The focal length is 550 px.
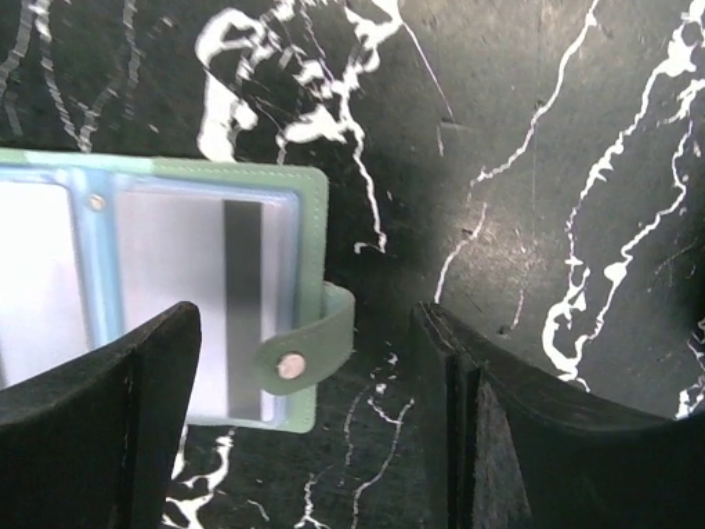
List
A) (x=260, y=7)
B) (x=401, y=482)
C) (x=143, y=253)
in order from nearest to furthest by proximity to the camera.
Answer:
(x=260, y=7) → (x=143, y=253) → (x=401, y=482)

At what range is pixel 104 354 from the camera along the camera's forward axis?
3.95 inches

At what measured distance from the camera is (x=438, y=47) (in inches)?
6.39

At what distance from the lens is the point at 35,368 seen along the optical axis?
20.1 centimetres

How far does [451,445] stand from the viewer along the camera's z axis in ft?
0.336

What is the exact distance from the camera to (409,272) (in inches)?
7.50

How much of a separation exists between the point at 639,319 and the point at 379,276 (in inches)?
3.64

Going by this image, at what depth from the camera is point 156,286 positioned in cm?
18.7

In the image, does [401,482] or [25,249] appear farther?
[401,482]

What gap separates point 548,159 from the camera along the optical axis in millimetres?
174

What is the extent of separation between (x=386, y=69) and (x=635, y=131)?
7.9 cm

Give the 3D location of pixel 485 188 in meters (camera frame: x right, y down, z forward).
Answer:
(0.043, -0.025, 0.178)

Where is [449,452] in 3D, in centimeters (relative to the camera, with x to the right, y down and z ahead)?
(1.8, 3.5, 10.4)

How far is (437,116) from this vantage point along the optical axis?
6.69 inches

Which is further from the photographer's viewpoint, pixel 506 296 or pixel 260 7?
pixel 506 296

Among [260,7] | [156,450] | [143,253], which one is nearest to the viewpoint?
[156,450]

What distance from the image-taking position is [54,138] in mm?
177

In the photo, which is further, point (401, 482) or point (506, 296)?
point (401, 482)

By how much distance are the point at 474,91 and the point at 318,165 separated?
54 mm

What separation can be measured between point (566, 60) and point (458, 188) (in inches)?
1.94

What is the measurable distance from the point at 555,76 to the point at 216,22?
0.104 meters

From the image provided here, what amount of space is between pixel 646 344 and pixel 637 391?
2.0 centimetres

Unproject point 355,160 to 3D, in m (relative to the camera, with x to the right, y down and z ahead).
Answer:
(0.001, -0.034, 0.176)
